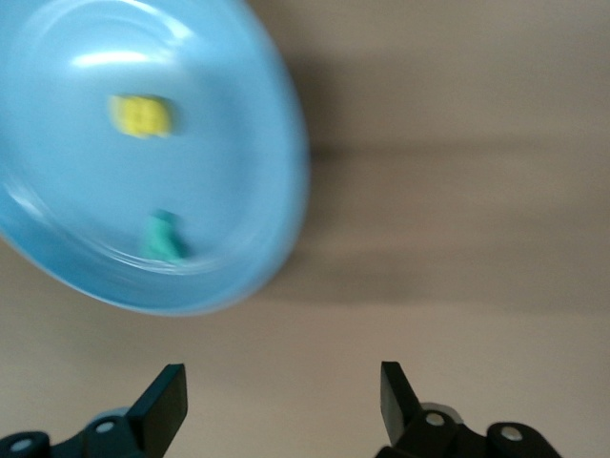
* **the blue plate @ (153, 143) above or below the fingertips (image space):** above
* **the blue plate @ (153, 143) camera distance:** 19.5 cm
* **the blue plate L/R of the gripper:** left
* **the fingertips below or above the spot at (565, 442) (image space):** above
